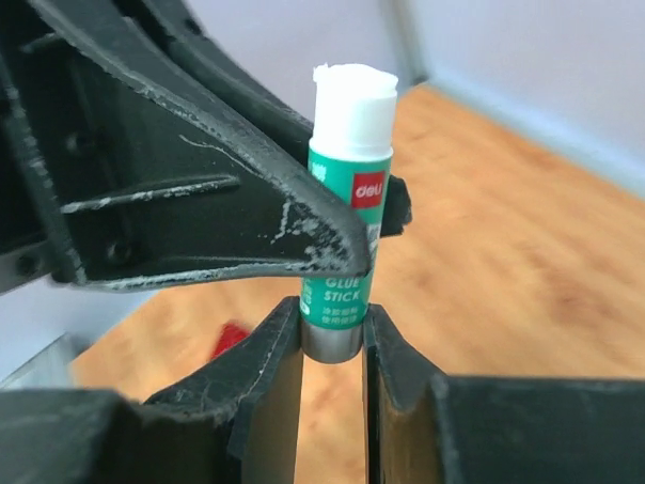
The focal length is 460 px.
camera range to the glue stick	10 cm
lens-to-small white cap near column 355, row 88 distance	10 cm
